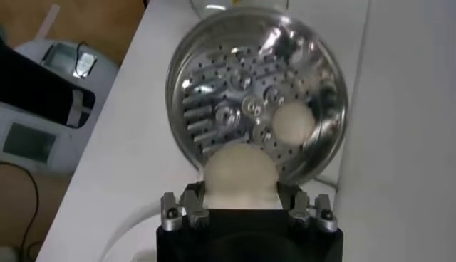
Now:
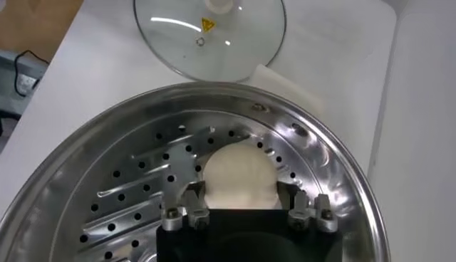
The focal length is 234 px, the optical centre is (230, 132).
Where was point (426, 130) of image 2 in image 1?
[387, 59]
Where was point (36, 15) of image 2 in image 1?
[83, 17]
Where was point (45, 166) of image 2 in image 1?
[182, 41]
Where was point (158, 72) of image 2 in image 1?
hidden
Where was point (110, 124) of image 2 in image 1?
[206, 26]
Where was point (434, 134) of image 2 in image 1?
[392, 60]
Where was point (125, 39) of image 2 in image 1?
[181, 11]
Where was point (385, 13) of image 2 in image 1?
out of view
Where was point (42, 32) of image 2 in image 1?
[88, 30]
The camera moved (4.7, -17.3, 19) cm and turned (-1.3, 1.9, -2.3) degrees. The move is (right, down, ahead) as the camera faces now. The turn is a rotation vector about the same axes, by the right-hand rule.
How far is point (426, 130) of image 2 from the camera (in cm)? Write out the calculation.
In image 1: (387, 59)
Lens distortion: small
Corrected for the turn = (387, 59) rotated by (1.3, -1.9, 2.3) degrees = (380, 61)
Shift in y = 61 − 130 = -69 px
Pixels from centre = 61 − 132 = -71 px
Depth = (focal length × move down − pixels from centre × move ahead) ÷ shift = (234 × (-17.3) − (-71) × 19) ÷ (-69) = (-4048.2 − (-1349)) ÷ (-69) = -2699.2 ÷ (-69) = 39.1 cm
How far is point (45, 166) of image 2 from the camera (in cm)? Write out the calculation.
In image 1: (182, 41)
Lens distortion: small
Corrected for the turn = (182, 41) rotated by (1.3, -1.9, 2.3) degrees = (177, 32)
Shift in y = 32 − 166 = -134 px
Pixels from centre = 32 − 132 = -100 px
Depth = (focal length × move down − pixels from centre × move ahead) ÷ shift = (234 × (-17.3) − (-100) × 19) ÷ (-134) = (-4048.2 − (-1900)) ÷ (-134) = -2148.2 ÷ (-134) = 16.0 cm
